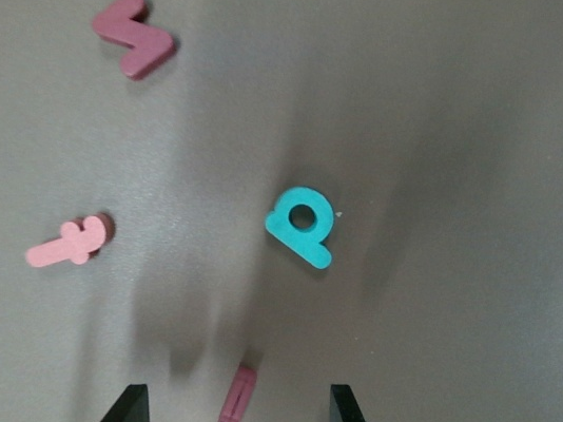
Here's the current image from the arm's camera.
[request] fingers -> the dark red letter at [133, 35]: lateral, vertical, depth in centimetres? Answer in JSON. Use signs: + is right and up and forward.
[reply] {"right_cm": -3.9, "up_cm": 14.1, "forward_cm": -0.1}
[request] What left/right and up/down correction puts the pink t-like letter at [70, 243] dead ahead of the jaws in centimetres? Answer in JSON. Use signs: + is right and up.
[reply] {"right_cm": -6.7, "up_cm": 6.3}
